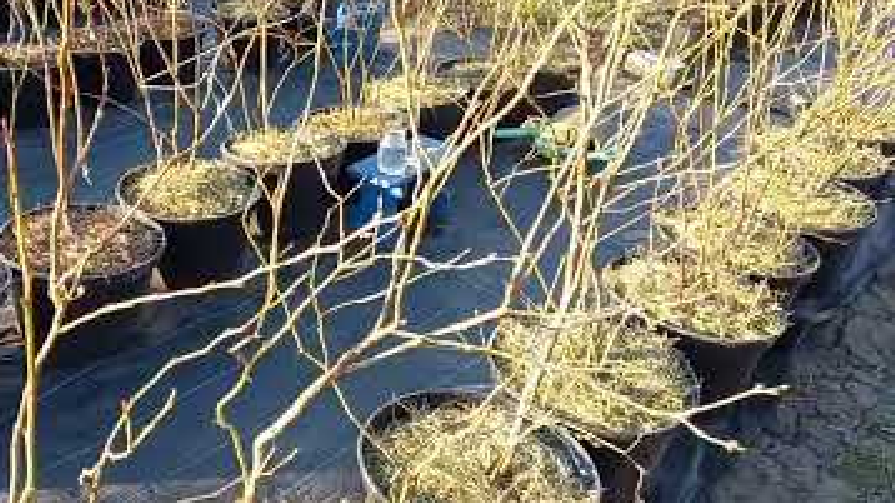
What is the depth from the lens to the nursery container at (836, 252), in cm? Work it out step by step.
Edges: (872, 198), (806, 298)
Physical size across the line of sight ≈ 40.2 cm
Size in pixels = √((872 - 806)² + (298 - 198)²) = 120 px
Focal length ≈ 960 px
Depth = focal length · physical size / size in pixels = 960 · 40.2 / 120 = 321.6 cm
